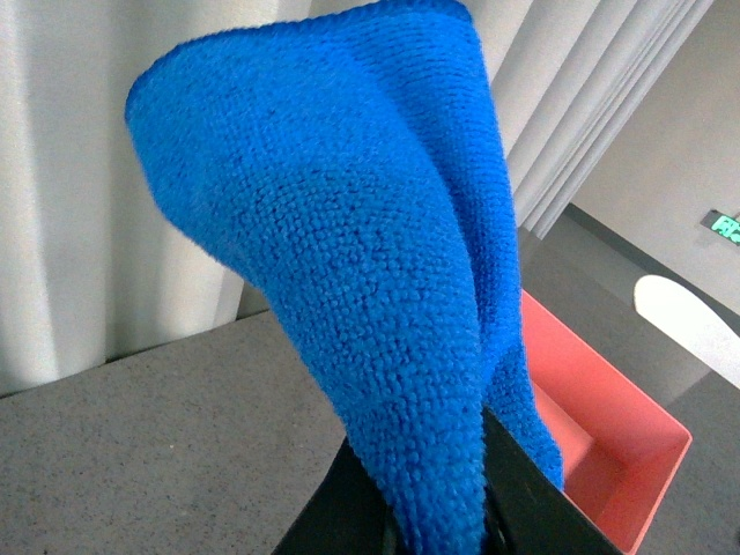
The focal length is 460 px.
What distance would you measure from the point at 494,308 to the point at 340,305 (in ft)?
0.174

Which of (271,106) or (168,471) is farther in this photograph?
(168,471)

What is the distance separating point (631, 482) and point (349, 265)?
0.596 meters

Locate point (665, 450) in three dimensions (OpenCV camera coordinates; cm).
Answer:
(34.7, 19.5, 53.5)

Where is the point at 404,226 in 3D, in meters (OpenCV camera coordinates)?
(0.006, -0.010, 0.078)

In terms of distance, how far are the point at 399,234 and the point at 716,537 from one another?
72.2cm

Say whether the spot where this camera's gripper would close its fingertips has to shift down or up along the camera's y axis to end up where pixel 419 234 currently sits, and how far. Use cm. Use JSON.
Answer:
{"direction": "up", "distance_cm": 3.0}

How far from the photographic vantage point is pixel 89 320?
1.436 feet

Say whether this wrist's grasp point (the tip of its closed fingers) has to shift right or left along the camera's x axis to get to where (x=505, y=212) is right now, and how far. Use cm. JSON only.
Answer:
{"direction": "right", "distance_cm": 2.6}

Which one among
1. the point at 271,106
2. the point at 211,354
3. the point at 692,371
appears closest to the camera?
the point at 271,106

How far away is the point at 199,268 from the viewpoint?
0.466 metres

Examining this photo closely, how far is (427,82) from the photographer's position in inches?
4.32

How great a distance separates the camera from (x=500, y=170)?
0.385 feet

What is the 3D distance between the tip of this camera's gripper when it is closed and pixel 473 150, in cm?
5.8

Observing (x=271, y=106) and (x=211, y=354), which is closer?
(x=271, y=106)

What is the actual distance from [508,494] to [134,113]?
10.2 centimetres

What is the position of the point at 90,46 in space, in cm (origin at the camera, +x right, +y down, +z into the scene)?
(-16.9, -14.4, 27.7)

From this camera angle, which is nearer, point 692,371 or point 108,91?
point 108,91

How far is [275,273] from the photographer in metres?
0.080

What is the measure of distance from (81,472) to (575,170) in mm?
1018

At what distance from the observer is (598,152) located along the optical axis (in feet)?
3.227

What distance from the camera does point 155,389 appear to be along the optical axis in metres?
0.485

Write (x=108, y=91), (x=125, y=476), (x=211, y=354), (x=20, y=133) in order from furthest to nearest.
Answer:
(x=211, y=354) → (x=125, y=476) → (x=108, y=91) → (x=20, y=133)

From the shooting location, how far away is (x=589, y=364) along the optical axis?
22.99 inches

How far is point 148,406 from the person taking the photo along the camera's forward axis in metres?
0.467

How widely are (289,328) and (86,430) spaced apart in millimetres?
448

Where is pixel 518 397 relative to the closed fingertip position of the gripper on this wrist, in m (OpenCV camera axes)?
(0.030, 0.008, 0.017)
